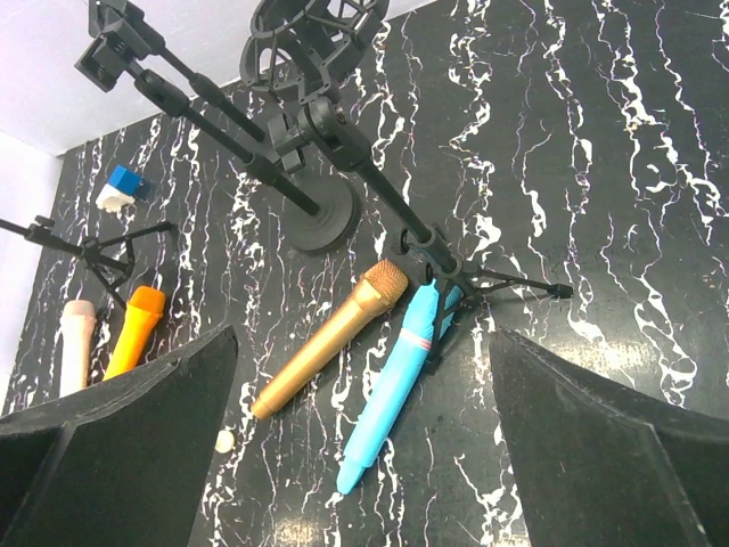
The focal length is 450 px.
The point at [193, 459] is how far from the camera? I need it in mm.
The depth of the point at [193, 459] is 112 millimeters.
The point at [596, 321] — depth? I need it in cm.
The point at [596, 321] lies at roughly 40.7 centimeters from the camera.
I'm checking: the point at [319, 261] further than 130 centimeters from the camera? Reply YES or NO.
NO
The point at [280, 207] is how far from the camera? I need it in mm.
The distance between the lens and the point at [280, 207] is 619 millimeters.
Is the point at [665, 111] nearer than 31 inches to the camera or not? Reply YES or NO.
YES
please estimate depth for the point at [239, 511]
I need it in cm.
The distance from the camera to the point at [239, 511] is 51.0 centimeters.
